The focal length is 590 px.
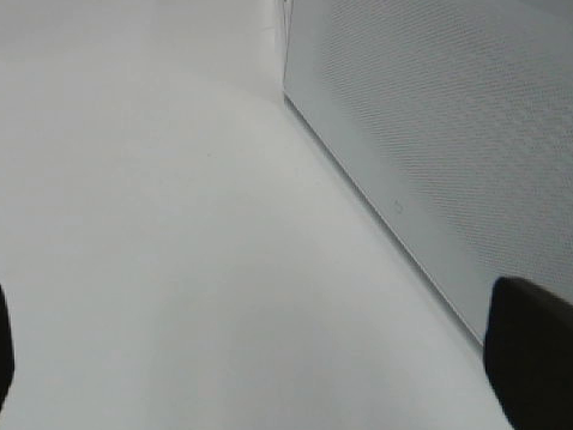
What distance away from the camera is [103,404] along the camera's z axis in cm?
33.7

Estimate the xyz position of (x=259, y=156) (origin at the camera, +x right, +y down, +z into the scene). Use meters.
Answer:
(-0.021, -0.047, 0.468)

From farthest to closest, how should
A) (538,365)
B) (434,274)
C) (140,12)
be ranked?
(140,12) → (434,274) → (538,365)

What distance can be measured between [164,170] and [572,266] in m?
0.28

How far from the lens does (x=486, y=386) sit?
366 millimetres

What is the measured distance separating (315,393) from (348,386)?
0.02m

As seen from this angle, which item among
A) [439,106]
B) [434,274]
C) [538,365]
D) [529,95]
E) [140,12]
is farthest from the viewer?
[140,12]

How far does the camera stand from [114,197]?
43.1cm

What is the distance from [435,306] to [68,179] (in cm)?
27.7

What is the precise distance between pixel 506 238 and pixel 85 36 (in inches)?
16.57

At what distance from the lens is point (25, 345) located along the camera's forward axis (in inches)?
13.92

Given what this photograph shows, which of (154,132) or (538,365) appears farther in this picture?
(154,132)

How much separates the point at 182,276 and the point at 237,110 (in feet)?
0.56

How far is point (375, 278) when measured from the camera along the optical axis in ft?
1.33

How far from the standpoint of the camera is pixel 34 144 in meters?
0.46

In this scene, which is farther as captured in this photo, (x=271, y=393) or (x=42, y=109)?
(x=42, y=109)

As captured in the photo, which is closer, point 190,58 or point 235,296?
point 235,296

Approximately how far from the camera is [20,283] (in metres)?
0.38

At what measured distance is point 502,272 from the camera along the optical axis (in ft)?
1.14

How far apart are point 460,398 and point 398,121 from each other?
0.17m

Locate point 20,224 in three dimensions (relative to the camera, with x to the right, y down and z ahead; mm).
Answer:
(-186, 7, 408)

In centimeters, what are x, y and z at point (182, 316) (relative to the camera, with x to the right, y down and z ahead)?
(-6.5, 6.4, 37.5)

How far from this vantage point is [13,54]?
0.53 metres
